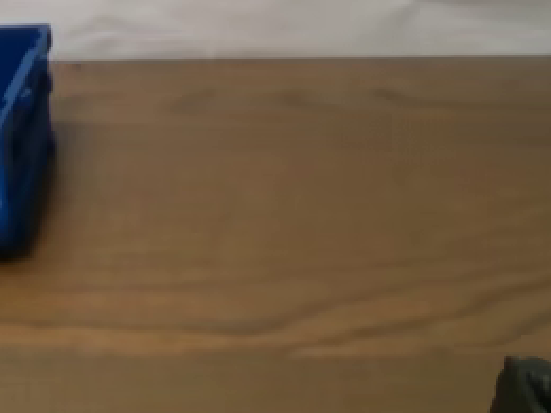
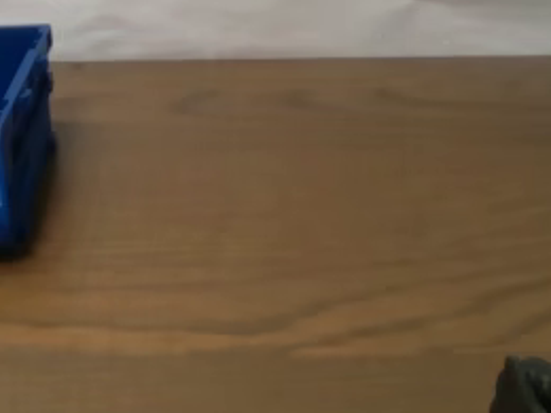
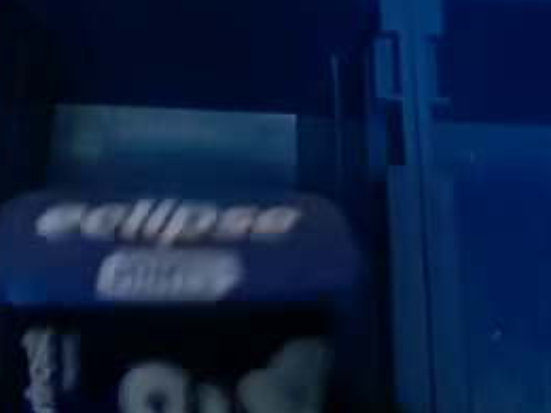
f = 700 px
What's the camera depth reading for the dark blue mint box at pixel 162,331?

0.06 m

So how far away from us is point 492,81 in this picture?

0.21 m

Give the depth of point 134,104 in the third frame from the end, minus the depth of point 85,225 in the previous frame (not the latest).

0.13 m

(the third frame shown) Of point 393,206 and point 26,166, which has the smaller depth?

Point 393,206

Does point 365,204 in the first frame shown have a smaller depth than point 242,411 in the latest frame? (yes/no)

No

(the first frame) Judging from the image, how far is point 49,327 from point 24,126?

0.12 m

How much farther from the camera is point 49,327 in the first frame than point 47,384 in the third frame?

0.27 m

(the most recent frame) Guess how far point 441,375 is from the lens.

0.14 m

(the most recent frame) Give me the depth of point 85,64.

0.19 m

